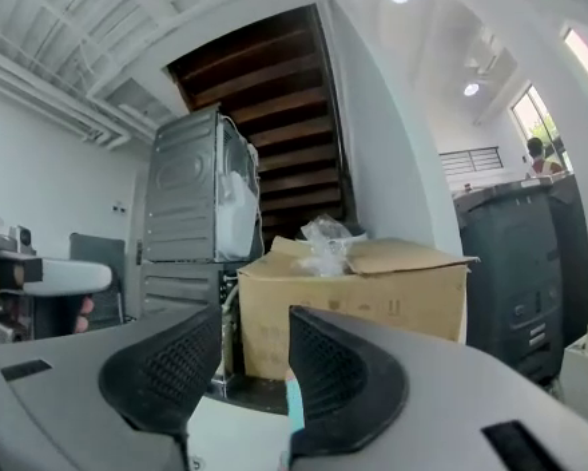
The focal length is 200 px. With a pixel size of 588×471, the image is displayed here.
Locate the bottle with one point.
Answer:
(293, 403)

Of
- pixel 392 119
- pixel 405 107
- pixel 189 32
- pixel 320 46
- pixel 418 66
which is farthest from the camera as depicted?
pixel 418 66

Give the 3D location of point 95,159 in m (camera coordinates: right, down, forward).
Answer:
(-2.212, -0.783, 1.512)

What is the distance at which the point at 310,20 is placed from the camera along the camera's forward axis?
1005mm

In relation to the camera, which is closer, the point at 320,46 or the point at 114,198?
the point at 320,46

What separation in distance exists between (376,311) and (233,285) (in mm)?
631

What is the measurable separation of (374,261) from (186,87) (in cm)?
192.1

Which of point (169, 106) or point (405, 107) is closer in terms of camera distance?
point (405, 107)

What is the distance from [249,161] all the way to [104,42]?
167.2 cm

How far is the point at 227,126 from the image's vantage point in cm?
95.8

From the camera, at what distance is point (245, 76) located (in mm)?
1350

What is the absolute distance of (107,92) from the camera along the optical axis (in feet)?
3.48

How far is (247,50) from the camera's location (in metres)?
1.12

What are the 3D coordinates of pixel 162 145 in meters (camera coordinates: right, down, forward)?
(-0.746, -0.504, 0.926)

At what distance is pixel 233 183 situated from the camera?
3.168 ft

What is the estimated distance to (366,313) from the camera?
0.42m

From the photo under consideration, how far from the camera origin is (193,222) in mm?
837

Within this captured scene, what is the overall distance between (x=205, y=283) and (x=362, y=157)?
4.763ft
